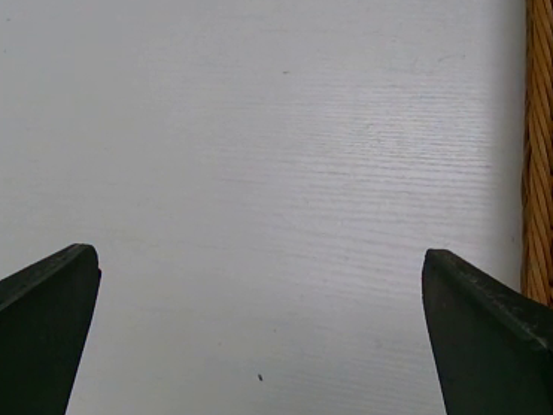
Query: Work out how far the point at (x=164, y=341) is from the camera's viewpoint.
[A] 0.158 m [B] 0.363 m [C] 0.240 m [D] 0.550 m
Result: [B]
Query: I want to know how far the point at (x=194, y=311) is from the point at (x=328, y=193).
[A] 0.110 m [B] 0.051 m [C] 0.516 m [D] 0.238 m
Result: [A]
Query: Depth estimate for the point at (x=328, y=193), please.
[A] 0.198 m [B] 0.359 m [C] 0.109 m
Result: [B]
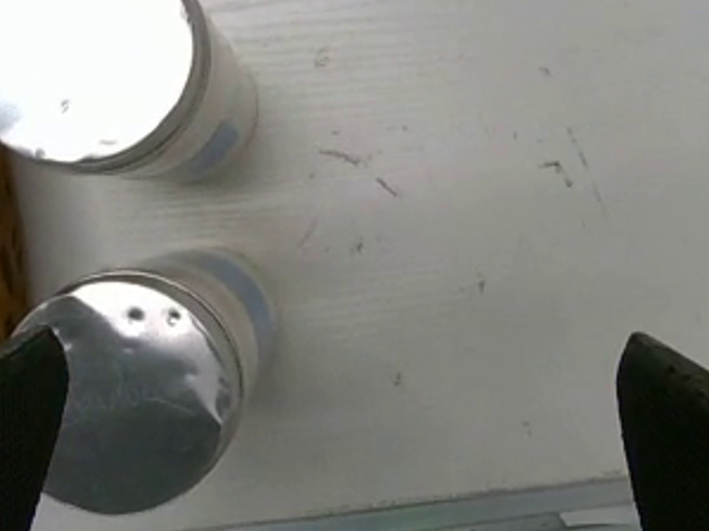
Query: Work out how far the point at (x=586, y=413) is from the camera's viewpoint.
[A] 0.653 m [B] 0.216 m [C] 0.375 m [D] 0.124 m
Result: [C]
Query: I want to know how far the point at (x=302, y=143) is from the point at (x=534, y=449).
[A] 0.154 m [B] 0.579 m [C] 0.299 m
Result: [A]
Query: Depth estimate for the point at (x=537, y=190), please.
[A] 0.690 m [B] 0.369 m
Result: [B]
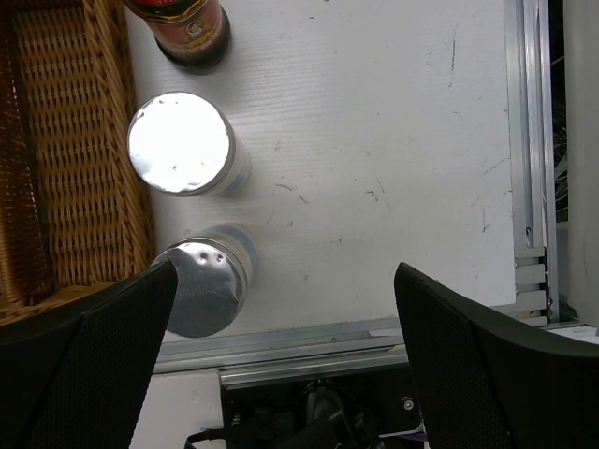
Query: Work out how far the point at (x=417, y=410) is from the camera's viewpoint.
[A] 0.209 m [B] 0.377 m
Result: [B]
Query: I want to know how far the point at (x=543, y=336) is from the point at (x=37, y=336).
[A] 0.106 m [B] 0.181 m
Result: [A]
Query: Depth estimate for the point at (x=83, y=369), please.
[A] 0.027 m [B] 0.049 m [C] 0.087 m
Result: [C]
